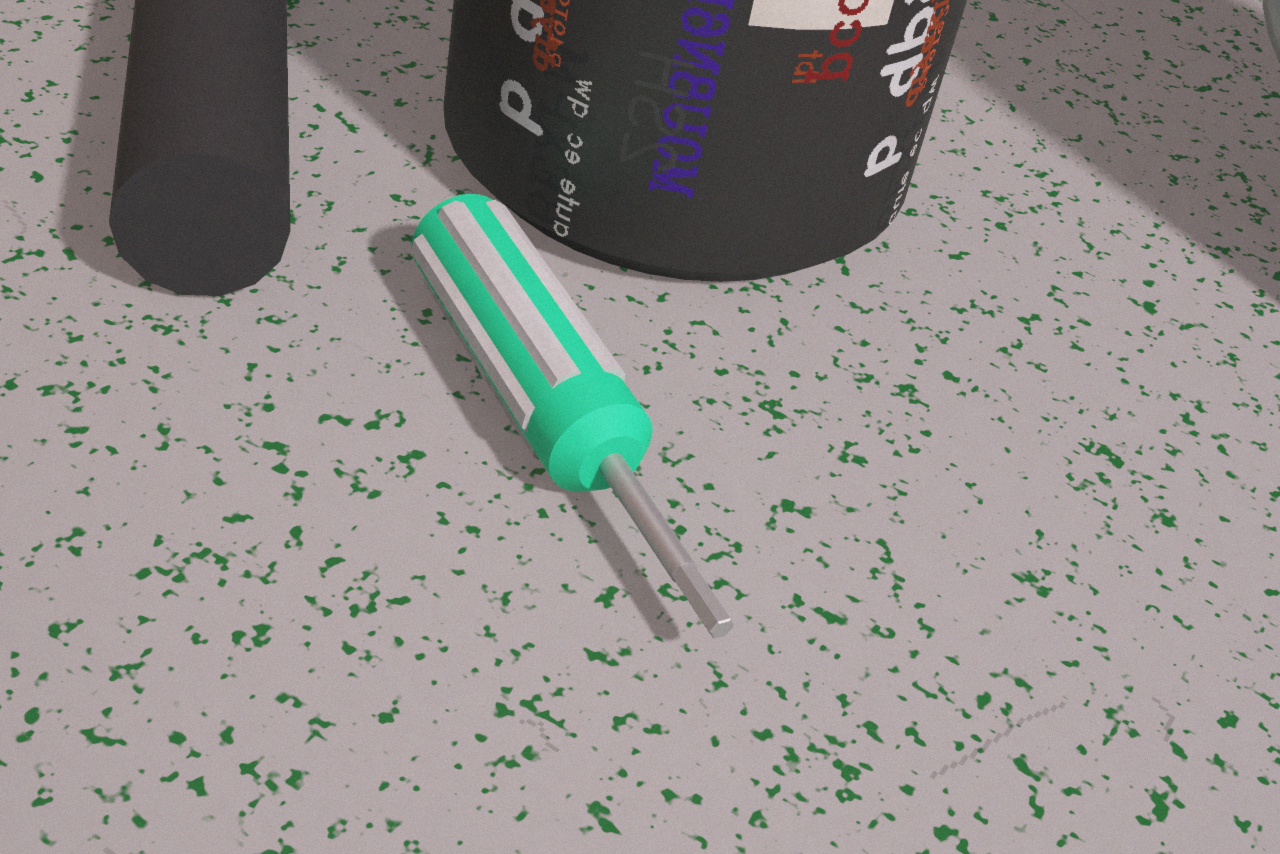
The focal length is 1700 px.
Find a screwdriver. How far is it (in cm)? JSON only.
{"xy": [548, 369], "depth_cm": 22.7}
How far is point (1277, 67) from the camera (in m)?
0.369
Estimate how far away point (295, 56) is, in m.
0.307
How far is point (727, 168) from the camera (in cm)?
25.4
